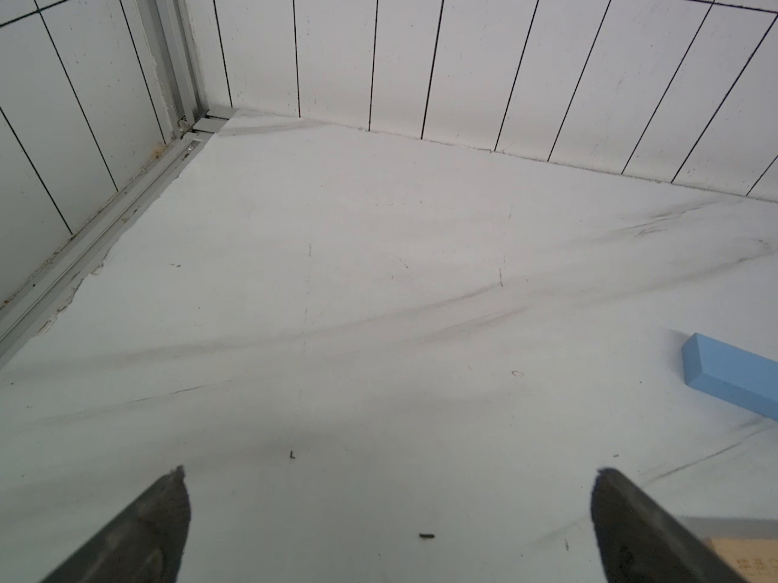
Along the direction of approach, how far does the light blue brick at (751, 382) lie ahead of the tips? Use cm. Digits only.
=> 10.5
What direction, left or right, puts the gripper in line with the light blue brick at (751, 382)?
=> right
